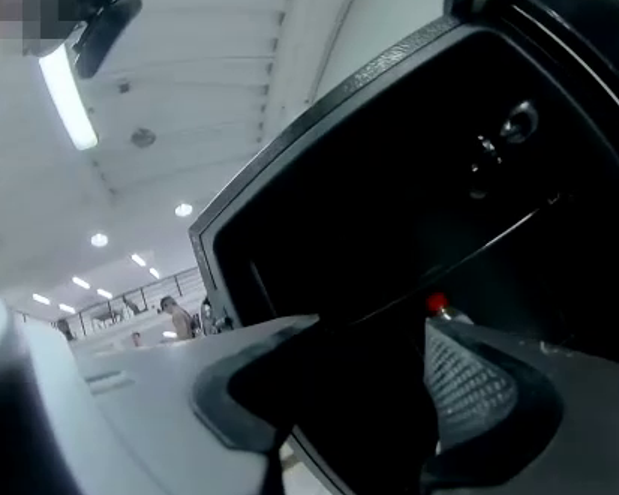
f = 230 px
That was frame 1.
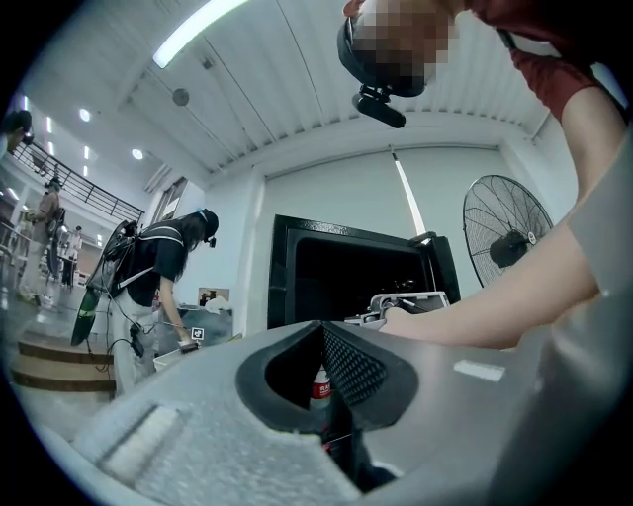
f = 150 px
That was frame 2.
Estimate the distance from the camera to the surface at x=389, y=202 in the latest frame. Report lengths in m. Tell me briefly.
Approximately 1.37 meters.

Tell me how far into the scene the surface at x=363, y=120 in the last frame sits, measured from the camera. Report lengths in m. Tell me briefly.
Close to 1.43 meters.

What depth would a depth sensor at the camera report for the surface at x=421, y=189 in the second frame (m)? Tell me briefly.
1.31 meters.

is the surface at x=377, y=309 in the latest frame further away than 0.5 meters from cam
Nope

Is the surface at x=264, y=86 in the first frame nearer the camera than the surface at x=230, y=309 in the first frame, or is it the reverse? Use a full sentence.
It looks like the surface at x=230, y=309 in the first frame is nearer.

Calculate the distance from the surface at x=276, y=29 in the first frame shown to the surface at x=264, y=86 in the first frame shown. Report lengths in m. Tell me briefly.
They're about 0.59 meters apart.

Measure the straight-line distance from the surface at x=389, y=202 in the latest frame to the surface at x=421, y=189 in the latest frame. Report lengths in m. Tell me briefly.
The distance is about 0.40 meters.

